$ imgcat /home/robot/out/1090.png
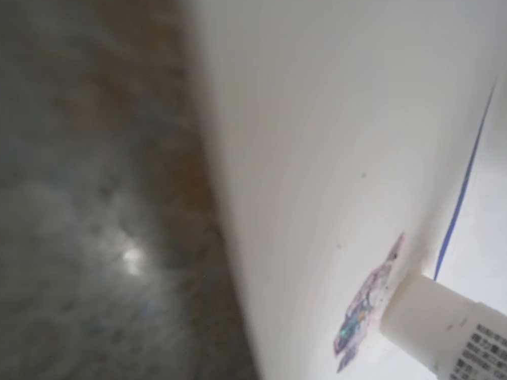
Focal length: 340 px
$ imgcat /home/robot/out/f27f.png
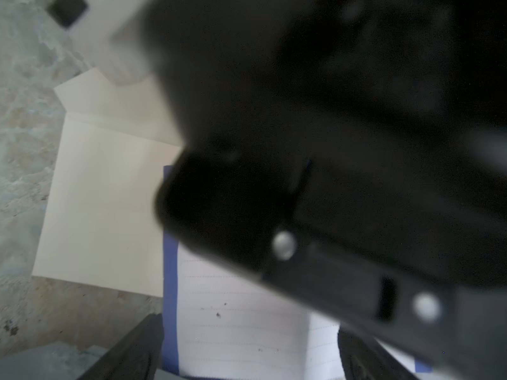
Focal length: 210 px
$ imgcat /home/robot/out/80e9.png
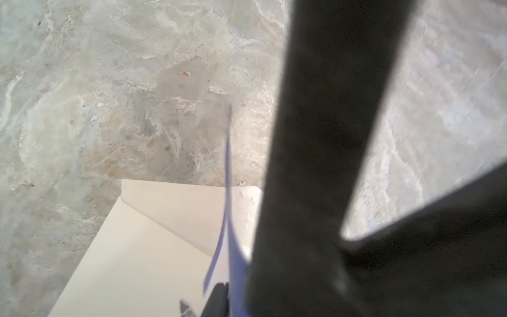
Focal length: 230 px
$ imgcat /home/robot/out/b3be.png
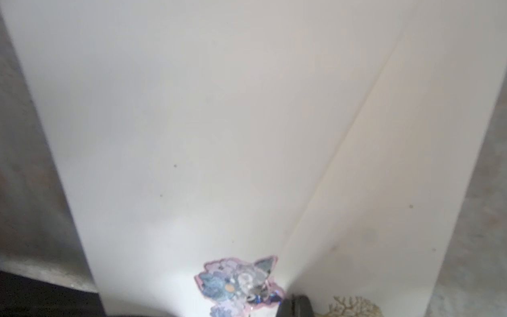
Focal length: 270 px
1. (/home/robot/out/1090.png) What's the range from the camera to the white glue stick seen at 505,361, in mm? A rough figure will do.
Roughly 76mm
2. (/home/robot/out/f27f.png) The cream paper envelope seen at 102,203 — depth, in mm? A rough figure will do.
Roughly 149mm
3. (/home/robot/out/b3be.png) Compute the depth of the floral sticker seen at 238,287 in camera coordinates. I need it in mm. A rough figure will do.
Roughly 98mm
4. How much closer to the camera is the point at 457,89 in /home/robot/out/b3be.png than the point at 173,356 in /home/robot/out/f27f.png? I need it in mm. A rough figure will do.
78mm
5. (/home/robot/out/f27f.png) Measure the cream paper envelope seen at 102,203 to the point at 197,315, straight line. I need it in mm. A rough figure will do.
Roughly 99mm
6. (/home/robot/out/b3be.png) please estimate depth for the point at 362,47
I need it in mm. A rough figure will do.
Roughly 60mm
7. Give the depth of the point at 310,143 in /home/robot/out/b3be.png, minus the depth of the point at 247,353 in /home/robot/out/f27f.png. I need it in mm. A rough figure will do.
-61mm
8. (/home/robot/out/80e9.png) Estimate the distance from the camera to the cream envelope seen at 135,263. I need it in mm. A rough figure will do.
Roughly 176mm
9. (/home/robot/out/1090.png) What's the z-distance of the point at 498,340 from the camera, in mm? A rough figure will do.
Roughly 79mm
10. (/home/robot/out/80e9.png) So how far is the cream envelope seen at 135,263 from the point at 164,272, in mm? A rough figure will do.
Roughly 24mm
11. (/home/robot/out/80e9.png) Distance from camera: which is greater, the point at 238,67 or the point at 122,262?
The point at 238,67
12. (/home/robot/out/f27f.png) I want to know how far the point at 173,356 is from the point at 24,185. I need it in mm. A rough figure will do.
Roughly 159mm
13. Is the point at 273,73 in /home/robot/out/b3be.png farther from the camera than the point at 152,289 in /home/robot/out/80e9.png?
No
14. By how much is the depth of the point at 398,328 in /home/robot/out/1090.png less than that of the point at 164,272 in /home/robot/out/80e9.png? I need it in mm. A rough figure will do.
78mm
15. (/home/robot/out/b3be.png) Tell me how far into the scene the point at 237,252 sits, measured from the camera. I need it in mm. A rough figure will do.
Roughly 92mm
